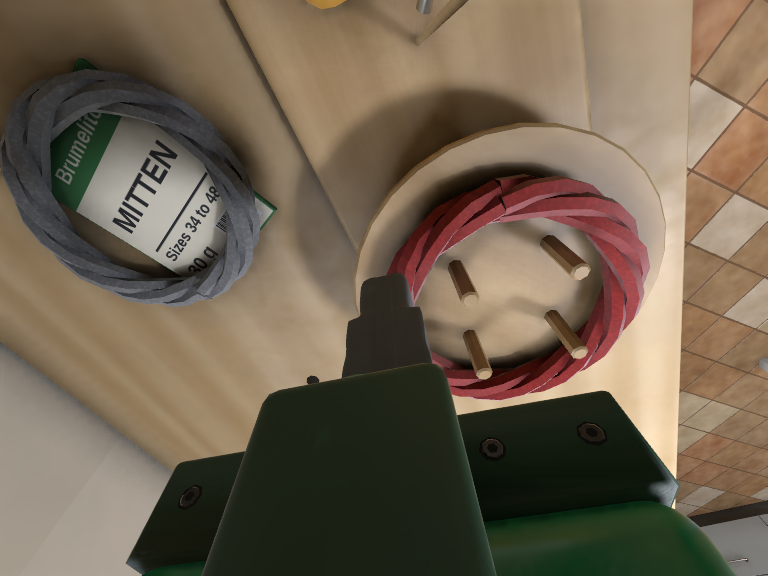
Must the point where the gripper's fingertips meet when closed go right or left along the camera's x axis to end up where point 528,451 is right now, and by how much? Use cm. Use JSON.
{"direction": "right", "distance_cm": 2.4}

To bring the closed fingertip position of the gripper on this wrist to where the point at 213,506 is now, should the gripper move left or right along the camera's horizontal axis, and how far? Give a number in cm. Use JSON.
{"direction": "left", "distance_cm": 3.6}

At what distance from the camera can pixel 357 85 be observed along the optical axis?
20.4 centimetres

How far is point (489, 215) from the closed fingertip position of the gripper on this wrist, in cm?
6.8

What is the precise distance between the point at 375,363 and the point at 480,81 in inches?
7.46

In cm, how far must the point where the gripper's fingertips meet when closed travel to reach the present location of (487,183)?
8.0

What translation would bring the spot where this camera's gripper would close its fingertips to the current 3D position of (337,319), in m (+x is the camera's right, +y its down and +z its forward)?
(-0.045, 0.023, 0.155)

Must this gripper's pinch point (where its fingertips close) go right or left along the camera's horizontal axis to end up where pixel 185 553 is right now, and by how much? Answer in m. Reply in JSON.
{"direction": "left", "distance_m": 0.037}

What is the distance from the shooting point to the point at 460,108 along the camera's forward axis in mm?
212

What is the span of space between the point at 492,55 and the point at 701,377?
2147 mm

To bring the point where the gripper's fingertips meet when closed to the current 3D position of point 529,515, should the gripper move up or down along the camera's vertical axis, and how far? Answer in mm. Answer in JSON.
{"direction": "down", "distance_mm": 31}

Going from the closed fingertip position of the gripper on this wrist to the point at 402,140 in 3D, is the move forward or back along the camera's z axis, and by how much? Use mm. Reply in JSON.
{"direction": "forward", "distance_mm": 63}

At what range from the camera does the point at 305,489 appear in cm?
4.1

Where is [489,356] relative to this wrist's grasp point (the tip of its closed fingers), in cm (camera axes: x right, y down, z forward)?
(7.6, 4.5, 9.4)

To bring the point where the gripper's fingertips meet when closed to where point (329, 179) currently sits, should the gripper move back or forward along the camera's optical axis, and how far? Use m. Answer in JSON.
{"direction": "forward", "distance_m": 0.074}

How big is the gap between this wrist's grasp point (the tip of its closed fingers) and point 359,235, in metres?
0.108

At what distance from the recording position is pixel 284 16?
0.613ft

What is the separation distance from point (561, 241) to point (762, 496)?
3.431 metres

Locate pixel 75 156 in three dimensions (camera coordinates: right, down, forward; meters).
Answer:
(-0.209, -0.089, 0.230)

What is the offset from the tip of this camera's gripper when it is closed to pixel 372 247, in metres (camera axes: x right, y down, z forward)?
(-0.009, -0.030, 0.047)
